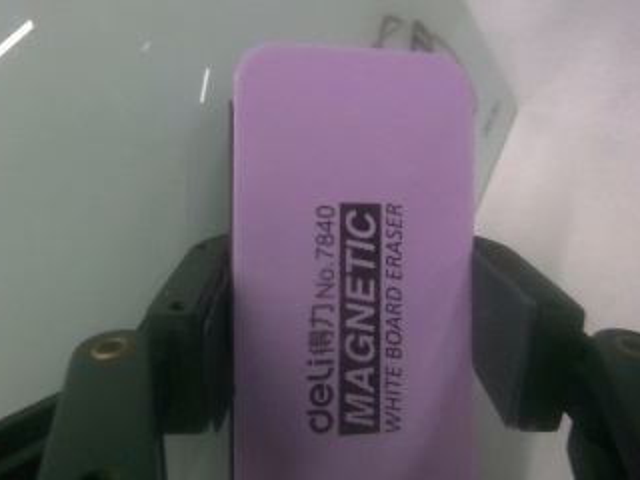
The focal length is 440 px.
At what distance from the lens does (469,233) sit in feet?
0.279

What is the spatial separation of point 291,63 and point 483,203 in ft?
0.413

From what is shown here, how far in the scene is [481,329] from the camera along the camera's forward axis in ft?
0.266

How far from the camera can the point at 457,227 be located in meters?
0.085

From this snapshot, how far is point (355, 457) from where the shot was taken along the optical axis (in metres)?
0.079

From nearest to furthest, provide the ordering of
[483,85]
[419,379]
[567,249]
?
[419,379] < [567,249] < [483,85]

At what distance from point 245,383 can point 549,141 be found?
0.573 ft

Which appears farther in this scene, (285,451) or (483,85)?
(483,85)

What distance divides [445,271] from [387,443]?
3.4cm

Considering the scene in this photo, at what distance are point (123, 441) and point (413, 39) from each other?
153 millimetres

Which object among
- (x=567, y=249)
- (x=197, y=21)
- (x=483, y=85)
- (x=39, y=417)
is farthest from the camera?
(x=483, y=85)

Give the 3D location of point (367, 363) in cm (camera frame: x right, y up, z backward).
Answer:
(0.9, -2.3, -8.0)

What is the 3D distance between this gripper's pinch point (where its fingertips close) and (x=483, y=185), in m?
0.101

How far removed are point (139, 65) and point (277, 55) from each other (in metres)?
0.036

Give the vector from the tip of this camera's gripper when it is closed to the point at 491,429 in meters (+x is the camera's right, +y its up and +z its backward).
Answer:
(0.047, -0.050, -0.020)

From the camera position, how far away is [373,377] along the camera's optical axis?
80 mm

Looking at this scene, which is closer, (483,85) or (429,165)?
(429,165)

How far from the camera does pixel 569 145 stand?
18.7cm

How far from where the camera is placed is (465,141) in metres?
0.086

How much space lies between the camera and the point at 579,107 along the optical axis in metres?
0.198

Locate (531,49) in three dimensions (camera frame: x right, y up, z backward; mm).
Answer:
(110, 100, -230)

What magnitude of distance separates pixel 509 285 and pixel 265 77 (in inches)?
2.24

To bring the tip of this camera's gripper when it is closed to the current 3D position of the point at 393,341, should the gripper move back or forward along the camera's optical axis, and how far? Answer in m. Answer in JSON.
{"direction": "back", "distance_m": 0.033}

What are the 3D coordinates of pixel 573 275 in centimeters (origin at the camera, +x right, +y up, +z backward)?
(8.9, -1.2, -15.5)

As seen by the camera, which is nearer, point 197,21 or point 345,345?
point 345,345

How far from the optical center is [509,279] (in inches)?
2.88

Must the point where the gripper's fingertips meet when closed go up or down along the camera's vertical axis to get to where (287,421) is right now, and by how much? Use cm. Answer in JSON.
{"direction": "down", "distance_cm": 2.5}
